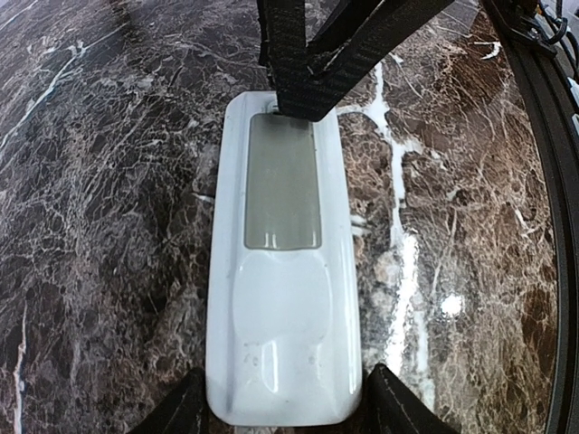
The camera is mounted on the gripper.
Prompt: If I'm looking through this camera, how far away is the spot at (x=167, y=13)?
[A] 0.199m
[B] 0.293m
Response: [A] 0.199m

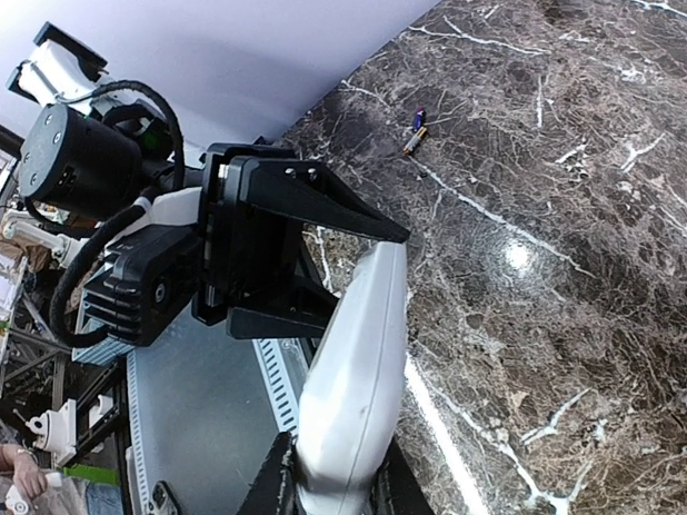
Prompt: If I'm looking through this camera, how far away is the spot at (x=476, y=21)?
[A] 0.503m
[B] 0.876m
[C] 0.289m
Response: [A] 0.503m

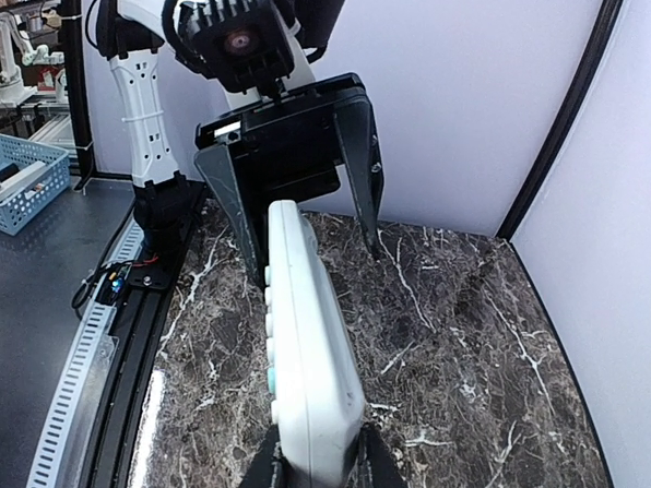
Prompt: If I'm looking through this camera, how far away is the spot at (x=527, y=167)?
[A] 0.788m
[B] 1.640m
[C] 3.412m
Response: [A] 0.788m

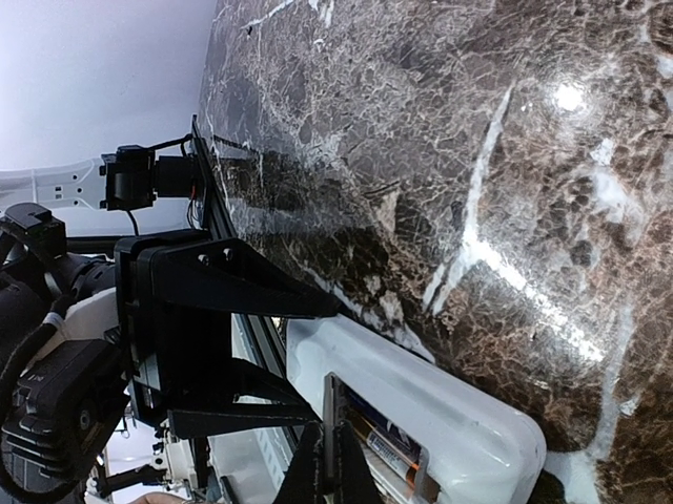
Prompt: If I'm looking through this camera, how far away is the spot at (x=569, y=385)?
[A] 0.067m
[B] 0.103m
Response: [A] 0.067m

